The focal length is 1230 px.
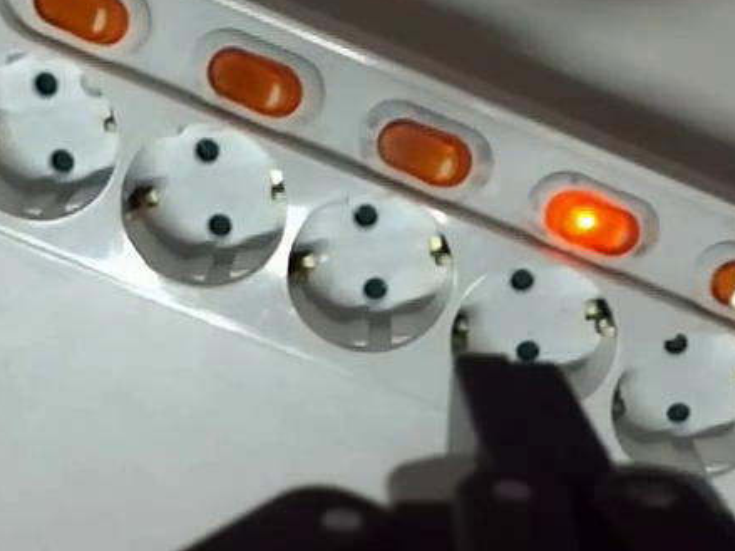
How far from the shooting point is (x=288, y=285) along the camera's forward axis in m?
0.291

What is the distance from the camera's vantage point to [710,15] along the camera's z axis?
308 mm

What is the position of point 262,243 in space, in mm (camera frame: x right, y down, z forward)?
(-26, -8, 298)

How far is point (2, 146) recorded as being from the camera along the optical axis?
0.297 m

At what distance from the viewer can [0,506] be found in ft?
1.156

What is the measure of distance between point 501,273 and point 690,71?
7.2 centimetres

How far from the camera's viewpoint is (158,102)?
0.277 metres

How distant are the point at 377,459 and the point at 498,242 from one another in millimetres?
87

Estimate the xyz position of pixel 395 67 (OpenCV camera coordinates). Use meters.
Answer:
(0.006, -0.047, 0.280)

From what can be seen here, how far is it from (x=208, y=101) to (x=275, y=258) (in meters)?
0.040

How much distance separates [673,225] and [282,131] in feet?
0.306

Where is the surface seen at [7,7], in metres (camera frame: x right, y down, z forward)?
(-0.081, -0.060, 0.274)

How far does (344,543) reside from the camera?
11.6 cm

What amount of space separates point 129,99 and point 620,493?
17.9cm

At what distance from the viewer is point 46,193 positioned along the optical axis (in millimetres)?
296

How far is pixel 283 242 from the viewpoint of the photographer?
0.941 ft

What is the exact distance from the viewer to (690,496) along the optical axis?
130 mm

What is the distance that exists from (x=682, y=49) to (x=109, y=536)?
20.7cm

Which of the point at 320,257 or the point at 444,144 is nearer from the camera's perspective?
the point at 444,144
